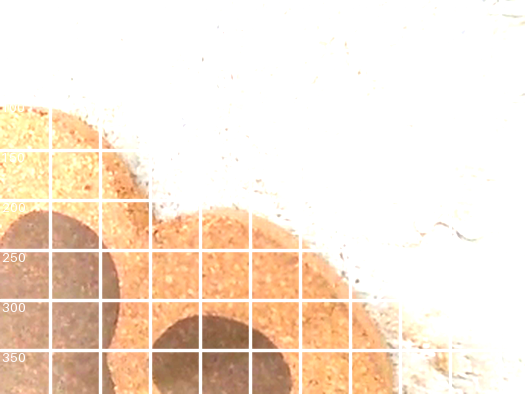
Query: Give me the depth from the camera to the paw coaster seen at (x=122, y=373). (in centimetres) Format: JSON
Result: {"result_cm": 10.3}
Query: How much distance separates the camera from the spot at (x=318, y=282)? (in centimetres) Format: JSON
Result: {"result_cm": 8.9}
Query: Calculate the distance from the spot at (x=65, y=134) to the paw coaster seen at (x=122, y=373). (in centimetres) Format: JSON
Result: {"result_cm": 4.3}
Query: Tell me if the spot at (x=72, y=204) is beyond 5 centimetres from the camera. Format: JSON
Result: {"result": true}
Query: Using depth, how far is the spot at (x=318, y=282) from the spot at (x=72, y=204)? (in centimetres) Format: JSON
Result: {"result_cm": 4.5}
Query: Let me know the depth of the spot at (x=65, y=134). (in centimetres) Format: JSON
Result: {"result_cm": 10.2}
